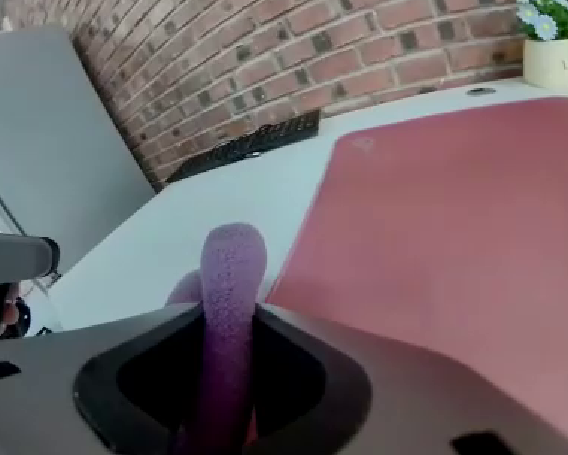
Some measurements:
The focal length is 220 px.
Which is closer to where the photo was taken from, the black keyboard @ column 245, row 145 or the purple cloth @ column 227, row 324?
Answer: the purple cloth
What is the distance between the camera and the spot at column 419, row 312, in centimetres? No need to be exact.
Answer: 13 centimetres
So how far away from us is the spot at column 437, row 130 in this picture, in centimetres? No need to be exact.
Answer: 27 centimetres
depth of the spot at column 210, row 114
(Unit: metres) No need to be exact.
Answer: 0.59 metres
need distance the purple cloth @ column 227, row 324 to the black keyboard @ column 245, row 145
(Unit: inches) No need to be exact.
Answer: 18 inches
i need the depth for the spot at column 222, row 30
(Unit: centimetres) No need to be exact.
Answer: 42 centimetres
